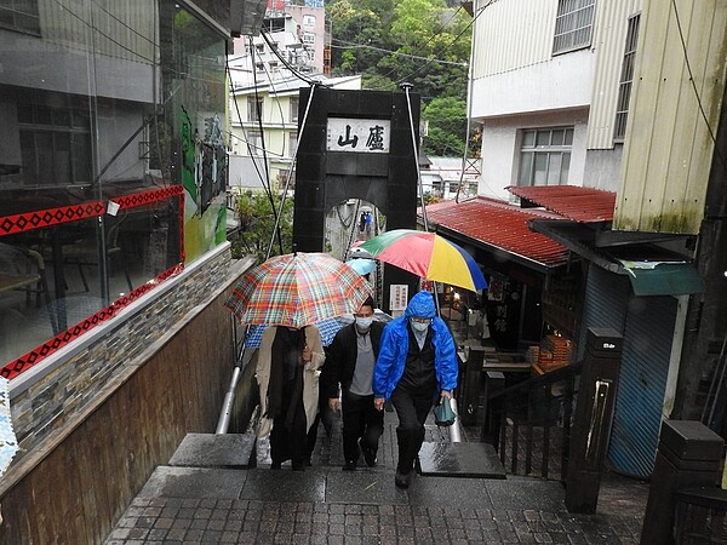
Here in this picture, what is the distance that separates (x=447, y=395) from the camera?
5.25 metres

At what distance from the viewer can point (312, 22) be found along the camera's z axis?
1815 inches

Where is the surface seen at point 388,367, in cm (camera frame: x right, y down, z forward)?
(23, 87, 508)

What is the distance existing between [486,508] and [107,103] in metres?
5.06

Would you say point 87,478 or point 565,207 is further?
point 565,207

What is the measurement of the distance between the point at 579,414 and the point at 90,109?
503cm

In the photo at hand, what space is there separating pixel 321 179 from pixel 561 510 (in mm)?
7026

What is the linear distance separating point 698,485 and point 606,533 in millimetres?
1249

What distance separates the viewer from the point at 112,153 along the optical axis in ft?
17.3

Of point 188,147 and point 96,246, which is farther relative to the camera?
point 188,147

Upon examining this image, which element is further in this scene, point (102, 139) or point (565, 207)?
point (565, 207)

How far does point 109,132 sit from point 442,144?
38705 mm

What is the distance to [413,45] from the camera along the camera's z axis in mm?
38719

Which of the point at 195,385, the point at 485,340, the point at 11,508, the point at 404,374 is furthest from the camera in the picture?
the point at 485,340

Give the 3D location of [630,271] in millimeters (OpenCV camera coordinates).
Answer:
(3230, -7, 6730)

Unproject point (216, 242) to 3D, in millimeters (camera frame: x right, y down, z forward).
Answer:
(-2574, -519, 9734)

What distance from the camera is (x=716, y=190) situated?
6.66 meters

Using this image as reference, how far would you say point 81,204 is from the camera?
4645 mm

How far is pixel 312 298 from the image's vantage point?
4.95 metres

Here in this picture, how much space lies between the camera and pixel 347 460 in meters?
5.73

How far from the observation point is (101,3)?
5.08 m

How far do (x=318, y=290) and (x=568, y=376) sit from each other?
268 centimetres

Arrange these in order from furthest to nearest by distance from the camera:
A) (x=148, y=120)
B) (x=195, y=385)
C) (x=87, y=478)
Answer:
(x=195, y=385)
(x=148, y=120)
(x=87, y=478)
